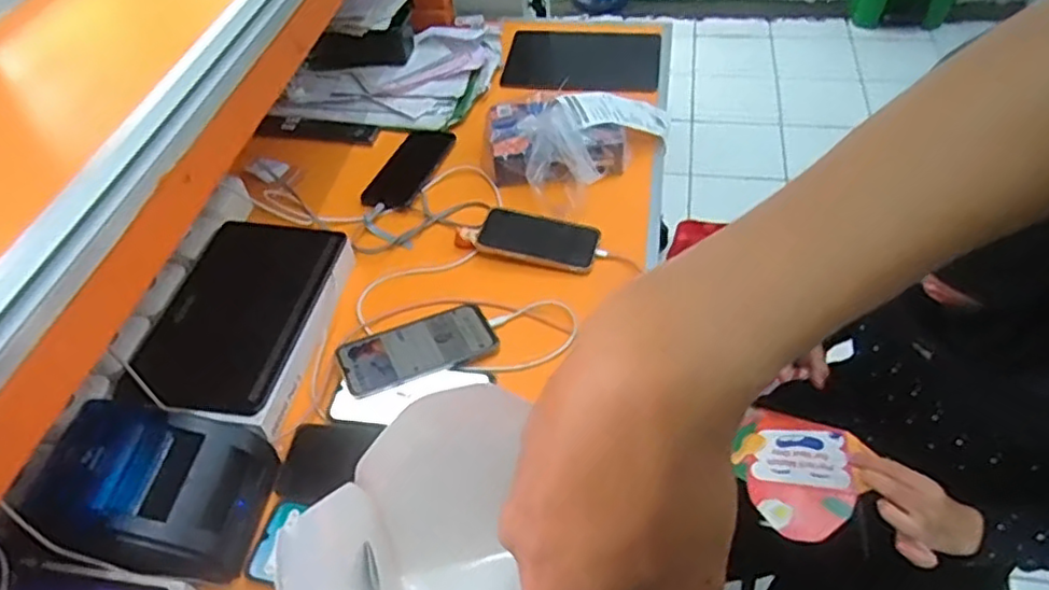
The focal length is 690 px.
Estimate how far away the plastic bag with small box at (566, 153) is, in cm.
97.5
